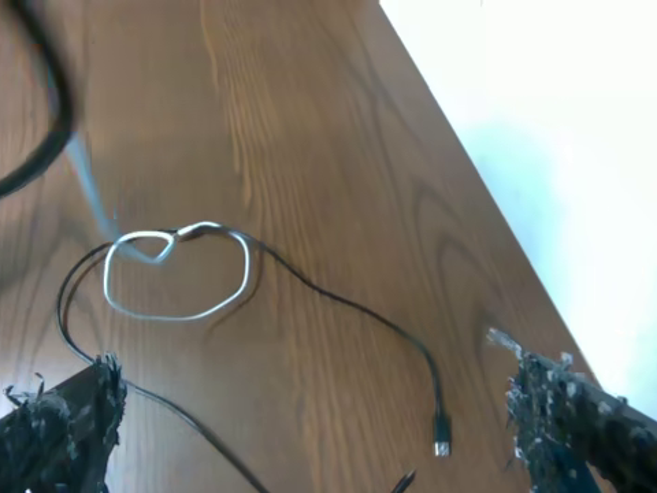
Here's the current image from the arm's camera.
(1) Please say whether the black plug at [441, 443] lies to the right of the robot's hand. Reply YES or NO.
Solution: YES
(2) Give the along-axis distance from the fingertip plane to the black plug at [441, 443]. Reply in plain English.
Solution: In the gripper's forward direction, the gap from the tips to the black plug at [441, 443] measures 26.1 centimeters.
